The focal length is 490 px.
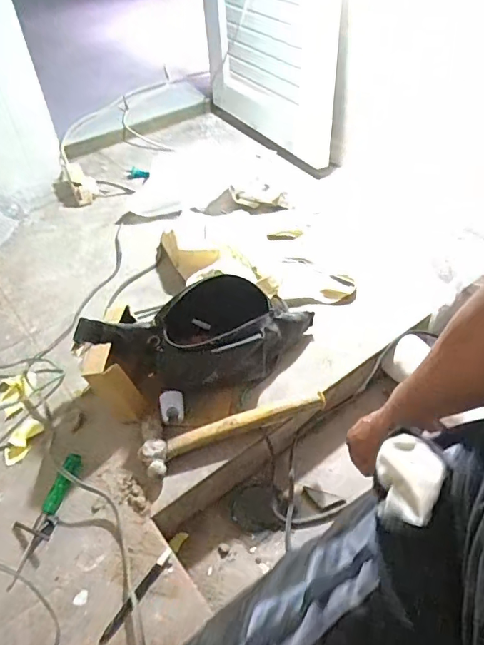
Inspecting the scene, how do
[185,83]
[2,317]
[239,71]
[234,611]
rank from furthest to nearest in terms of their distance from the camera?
[185,83]
[239,71]
[2,317]
[234,611]

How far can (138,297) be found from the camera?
1.08 meters

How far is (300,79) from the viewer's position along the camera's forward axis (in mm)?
1325

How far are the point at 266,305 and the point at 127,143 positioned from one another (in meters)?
1.01

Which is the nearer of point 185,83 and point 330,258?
point 330,258

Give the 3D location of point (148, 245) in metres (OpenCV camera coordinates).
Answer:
(-0.231, -0.190, 1.193)

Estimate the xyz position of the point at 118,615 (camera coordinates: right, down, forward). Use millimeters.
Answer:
(-158, 377, 625)

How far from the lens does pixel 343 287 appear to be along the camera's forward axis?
1.04 m

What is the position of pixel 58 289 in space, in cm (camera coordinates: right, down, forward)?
(-42.4, -7.7, 112.5)

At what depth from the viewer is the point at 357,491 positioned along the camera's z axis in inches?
31.61

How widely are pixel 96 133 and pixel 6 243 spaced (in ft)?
1.79

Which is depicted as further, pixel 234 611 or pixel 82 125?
pixel 82 125

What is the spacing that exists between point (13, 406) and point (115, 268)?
0.41 meters

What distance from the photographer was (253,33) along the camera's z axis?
1.39 meters

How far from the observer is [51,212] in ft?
4.52

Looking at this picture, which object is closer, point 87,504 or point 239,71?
point 87,504

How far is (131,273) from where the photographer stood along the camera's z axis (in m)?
1.14

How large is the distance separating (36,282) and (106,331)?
0.42m

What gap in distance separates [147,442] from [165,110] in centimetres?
147.1

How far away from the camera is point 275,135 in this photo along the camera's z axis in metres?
1.59

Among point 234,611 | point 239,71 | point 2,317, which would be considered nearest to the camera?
point 234,611

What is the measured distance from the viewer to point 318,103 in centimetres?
135.8

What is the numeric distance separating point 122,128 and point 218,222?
0.70 metres
